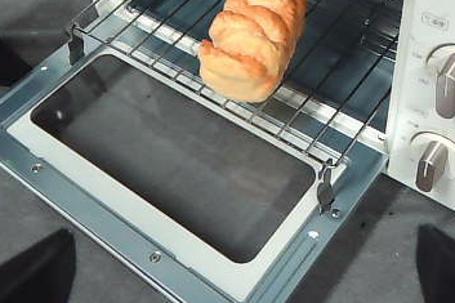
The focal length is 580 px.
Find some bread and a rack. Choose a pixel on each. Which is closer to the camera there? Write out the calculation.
Bread: pixel (255, 31), depth ≈ 37.5 cm
Rack: pixel (152, 17), depth ≈ 51.7 cm
Comparison: 37.5 < 51.7
Answer: bread
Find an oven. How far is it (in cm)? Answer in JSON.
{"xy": [445, 27], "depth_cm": 28.6}
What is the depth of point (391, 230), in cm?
41.8
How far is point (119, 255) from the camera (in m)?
0.393
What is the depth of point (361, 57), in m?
0.483
